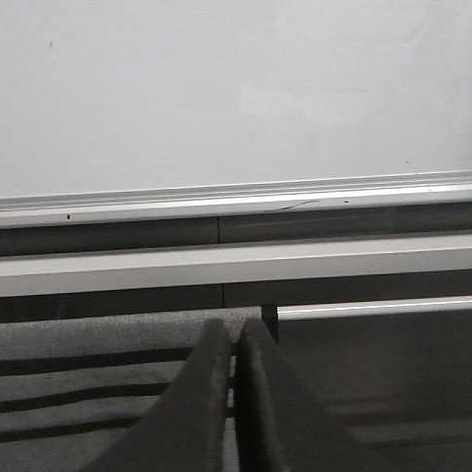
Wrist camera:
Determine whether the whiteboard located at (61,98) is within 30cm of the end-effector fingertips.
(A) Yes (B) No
A
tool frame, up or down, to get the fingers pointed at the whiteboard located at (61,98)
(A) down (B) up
B
